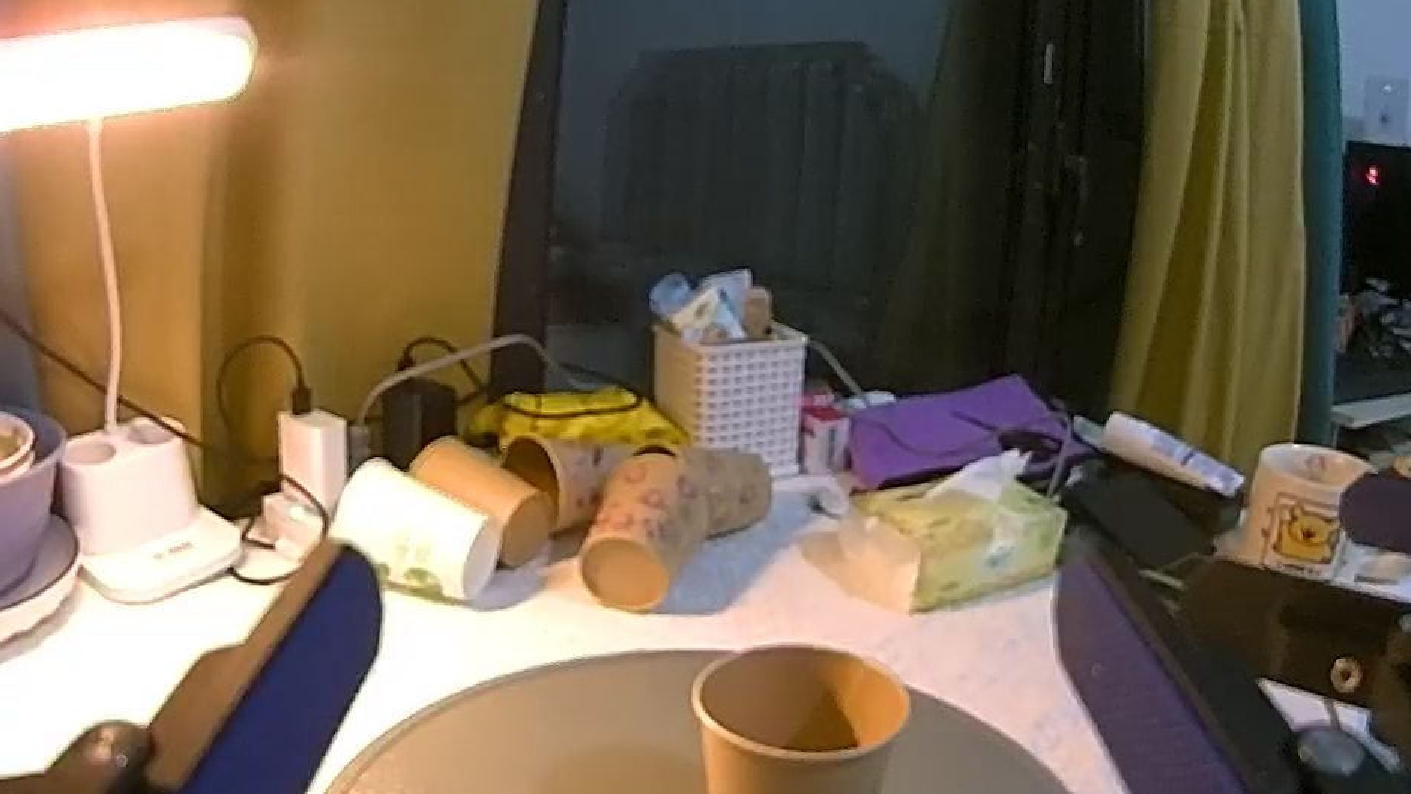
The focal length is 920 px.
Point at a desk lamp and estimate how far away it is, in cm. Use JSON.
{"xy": [145, 534], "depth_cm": 46.6}
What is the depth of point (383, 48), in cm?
55.3
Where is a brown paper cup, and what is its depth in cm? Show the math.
Position in the image: (654, 515)
Edge pixels: (601, 503), (687, 561)
Size in the image = √((687 - 601)² + (561 - 503)²) = 104 px
Actual size ≈ 6.0 cm
Distance = focal length × actual size / size in the image = 920 × 6.0 / 104 = 53.1 cm
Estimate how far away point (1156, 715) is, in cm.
8.3
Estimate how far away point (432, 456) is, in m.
0.565
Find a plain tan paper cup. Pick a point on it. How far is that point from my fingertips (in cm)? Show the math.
Where the fingertips would meet: at (707, 550), depth ≈ 13.1 cm
Plain tan paper cup: at (462, 474), depth ≈ 55.5 cm
Forward = object depth - fingertip depth = 55.5 - 13.1 = 42.4 cm
Right of the fingertips ≈ -15.3 cm
Down from the fingertips ≈ 6.8 cm
Distance = √(forward² + right² + down²) = √(42.4² + (-15.3)² + 6.8²) = 45.6 cm
